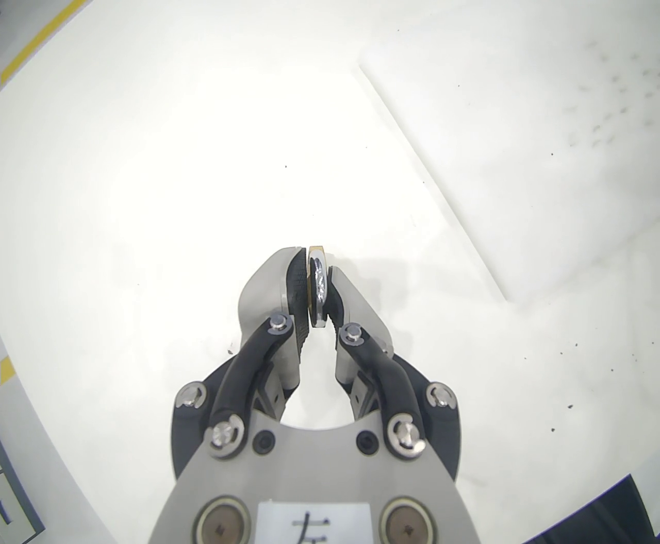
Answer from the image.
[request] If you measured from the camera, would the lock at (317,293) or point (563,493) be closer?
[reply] lock at (317,293)
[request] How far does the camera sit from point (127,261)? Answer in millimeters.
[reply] 188
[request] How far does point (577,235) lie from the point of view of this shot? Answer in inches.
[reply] 6.1
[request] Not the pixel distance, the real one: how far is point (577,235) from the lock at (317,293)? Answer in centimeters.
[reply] 18.5
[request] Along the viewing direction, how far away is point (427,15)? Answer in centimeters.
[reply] 16.2
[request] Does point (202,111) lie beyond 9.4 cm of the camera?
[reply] yes
